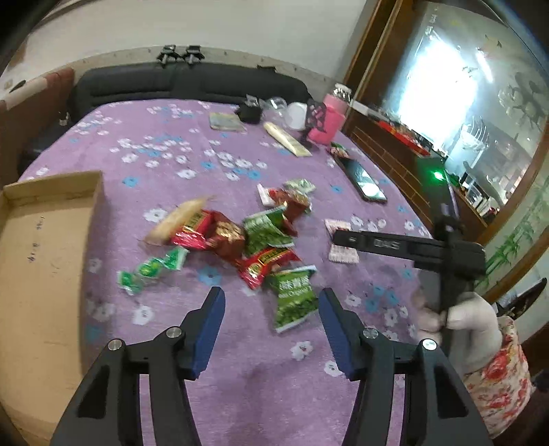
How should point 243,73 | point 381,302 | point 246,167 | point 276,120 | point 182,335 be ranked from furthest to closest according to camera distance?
point 243,73 > point 276,120 > point 246,167 > point 381,302 > point 182,335

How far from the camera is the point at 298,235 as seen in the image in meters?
0.267

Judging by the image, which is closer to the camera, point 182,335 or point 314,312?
point 182,335

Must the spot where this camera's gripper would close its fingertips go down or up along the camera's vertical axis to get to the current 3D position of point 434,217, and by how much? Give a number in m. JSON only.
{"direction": "up", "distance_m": 0.052}

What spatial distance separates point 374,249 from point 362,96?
1.521 meters

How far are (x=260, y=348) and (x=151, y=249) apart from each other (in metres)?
0.142

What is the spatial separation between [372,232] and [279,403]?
168 mm

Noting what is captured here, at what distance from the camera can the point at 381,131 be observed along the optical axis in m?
1.016

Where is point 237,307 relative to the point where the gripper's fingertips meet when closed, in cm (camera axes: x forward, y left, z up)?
(5.1, 3.0, -2.8)

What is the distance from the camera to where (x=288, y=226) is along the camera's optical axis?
0.246m

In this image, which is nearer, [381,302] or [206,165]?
[381,302]

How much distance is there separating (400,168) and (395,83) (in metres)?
0.849

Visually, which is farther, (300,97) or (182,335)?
(300,97)

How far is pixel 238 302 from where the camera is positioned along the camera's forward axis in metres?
0.185

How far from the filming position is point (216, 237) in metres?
0.190

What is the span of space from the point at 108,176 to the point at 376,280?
40.9 cm

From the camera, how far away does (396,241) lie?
0.156 meters

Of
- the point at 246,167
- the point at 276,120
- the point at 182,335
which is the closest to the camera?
the point at 182,335

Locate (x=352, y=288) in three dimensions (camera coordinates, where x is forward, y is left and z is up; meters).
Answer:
(0.234, -0.096, -0.061)

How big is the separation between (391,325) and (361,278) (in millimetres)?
73

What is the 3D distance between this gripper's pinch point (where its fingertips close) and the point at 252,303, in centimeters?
6.6

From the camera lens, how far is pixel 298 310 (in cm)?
17.6

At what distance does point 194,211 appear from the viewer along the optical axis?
21.1 centimetres

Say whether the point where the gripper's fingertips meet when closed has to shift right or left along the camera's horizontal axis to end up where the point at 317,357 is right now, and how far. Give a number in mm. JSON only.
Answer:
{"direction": "right", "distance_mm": 42}

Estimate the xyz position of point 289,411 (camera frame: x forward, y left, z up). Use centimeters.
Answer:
(12.6, -1.4, -13.9)

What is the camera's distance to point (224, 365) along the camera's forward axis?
0.465ft

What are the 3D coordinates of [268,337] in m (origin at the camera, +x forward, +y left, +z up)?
(0.169, 0.003, -0.086)
